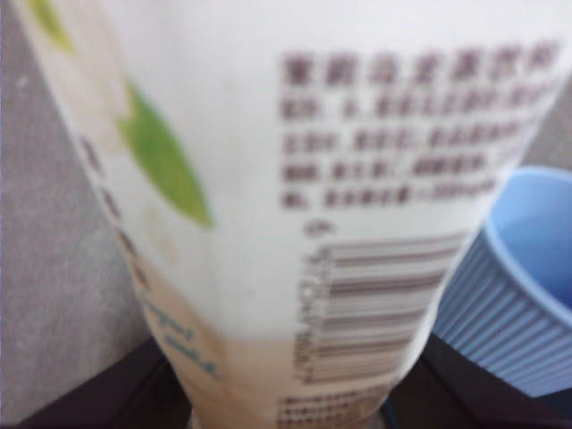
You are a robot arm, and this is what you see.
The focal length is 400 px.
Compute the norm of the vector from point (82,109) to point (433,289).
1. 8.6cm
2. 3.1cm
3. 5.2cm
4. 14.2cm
3

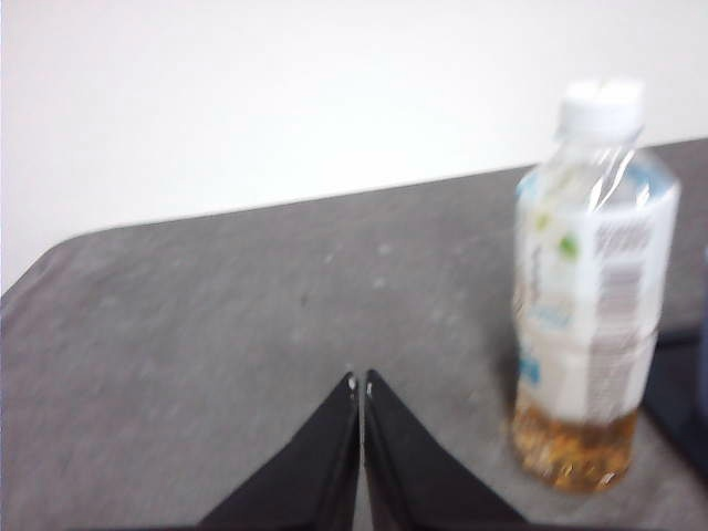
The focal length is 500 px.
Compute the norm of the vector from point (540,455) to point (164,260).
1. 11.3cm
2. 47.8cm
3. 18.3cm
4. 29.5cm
2

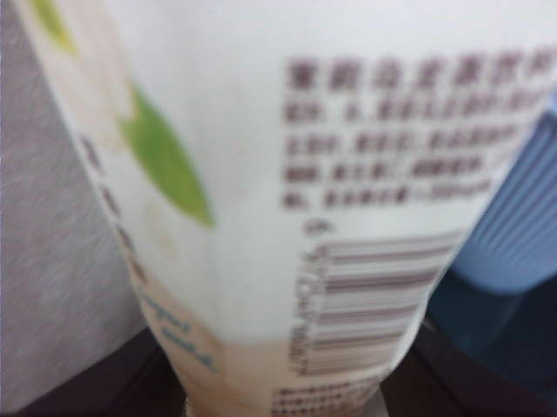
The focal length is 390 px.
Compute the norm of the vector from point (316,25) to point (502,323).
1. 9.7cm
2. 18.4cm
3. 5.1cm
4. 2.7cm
2

